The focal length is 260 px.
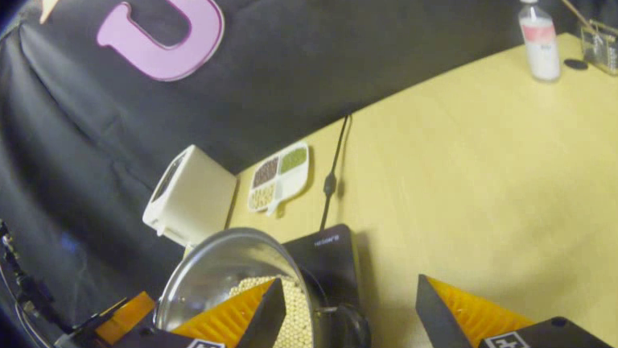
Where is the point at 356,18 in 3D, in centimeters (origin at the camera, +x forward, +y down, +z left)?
(38.9, -32.7, -7.6)

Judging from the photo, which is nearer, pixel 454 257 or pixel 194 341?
pixel 194 341

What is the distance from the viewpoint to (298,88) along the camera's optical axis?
0.506 meters

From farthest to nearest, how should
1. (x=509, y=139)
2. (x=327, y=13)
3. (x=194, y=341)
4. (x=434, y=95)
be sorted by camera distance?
(x=434, y=95) > (x=327, y=13) > (x=509, y=139) > (x=194, y=341)

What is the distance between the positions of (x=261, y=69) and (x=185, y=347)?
503 mm

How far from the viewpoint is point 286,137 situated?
603 millimetres

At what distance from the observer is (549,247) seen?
16.9 centimetres

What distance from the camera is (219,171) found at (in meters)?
0.608

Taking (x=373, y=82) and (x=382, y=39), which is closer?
(x=382, y=39)

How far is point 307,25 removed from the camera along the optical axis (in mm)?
403

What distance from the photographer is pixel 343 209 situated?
397 millimetres

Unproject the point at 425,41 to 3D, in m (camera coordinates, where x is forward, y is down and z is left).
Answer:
(0.413, -0.305, -0.221)

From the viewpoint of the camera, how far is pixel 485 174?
0.921ft

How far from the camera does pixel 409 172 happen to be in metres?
0.366

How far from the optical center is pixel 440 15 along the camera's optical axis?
1.189ft

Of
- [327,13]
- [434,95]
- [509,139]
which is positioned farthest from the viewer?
[434,95]

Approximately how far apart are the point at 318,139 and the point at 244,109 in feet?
0.598

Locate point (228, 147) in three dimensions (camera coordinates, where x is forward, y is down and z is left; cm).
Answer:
(60.6, -7.4, 19.7)

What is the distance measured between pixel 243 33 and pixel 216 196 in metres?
0.394

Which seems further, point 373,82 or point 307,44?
point 373,82

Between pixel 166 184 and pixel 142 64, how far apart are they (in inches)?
12.25

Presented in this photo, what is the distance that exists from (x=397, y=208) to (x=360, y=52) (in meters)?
0.342

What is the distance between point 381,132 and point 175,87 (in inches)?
17.52
